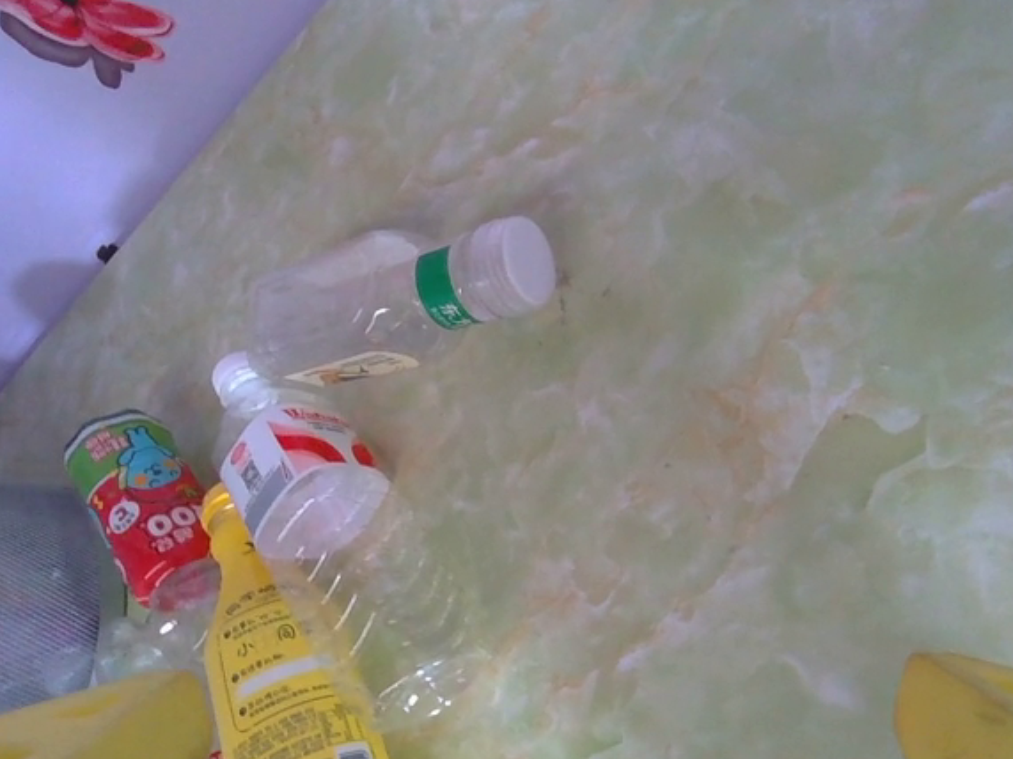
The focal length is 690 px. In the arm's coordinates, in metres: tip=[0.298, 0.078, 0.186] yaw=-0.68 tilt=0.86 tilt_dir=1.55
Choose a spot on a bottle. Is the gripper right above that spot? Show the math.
Bottle: pixel (337, 318)
Going straight down, the gripper lands at: (851, 616)
Error right in the picture: about -0.193 m
Error up in the picture: about 0.134 m
Picture right, in the arm's axes = (cos(yaw), sin(yaw)) = (cos(-0.68), sin(-0.68)) = (0.778, -0.629)
Picture up, in the arm's axes = (-sin(yaw), cos(yaw)) = (0.629, 0.778)
Move = error right * picture right + error up * picture up = -0.193 * (0.778, -0.629) + 0.134 * (0.629, 0.778) = (-0.066, 0.226) m
New position = tip + move = (0.298, 0.078) + (-0.066, 0.226) = (0.232, 0.304) m
Length of the move = sqrt((-0.066)^2 + 0.226^2) = 0.235 m
Lined up (within 0.02 m)? 0.235 >= 0.02, so no
